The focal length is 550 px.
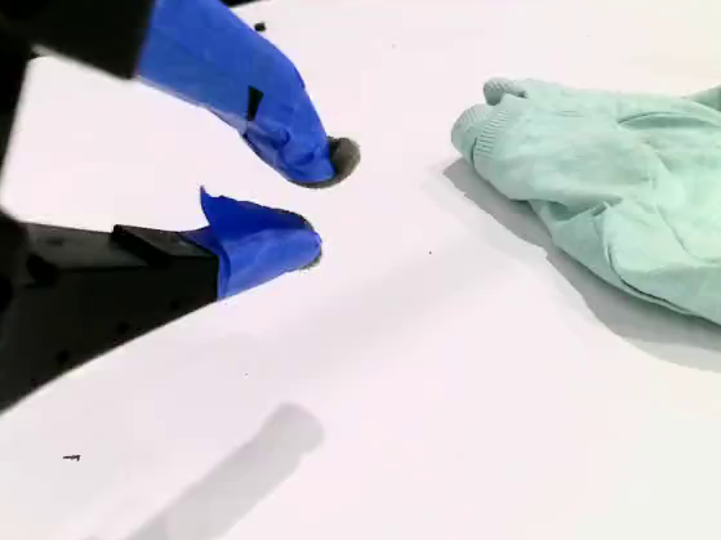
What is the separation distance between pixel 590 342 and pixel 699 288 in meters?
0.031

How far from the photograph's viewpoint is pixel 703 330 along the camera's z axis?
15.1cm

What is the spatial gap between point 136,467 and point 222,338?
5.1 centimetres

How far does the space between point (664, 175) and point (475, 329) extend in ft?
0.304

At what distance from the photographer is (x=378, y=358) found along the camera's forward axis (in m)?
0.164

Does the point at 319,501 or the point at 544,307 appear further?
the point at 544,307

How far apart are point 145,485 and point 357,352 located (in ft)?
0.213

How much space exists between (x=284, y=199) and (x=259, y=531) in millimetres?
182

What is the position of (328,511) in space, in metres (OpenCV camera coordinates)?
(-0.007, 0.058, 0.126)

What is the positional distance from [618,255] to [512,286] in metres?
0.036

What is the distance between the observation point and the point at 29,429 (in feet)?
0.543

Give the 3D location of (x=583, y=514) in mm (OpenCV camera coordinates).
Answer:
(44, 53, 115)

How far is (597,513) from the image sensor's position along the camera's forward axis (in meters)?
0.115

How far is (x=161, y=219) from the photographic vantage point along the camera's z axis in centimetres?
27.8

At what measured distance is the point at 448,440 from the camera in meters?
0.135

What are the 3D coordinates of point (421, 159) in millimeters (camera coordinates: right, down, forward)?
(32, -65, 291)

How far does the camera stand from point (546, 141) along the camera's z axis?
21.7 centimetres

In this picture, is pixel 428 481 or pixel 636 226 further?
pixel 636 226

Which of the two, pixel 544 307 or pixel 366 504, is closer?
pixel 366 504

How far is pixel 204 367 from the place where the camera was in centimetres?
17.5

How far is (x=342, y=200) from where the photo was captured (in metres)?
0.262
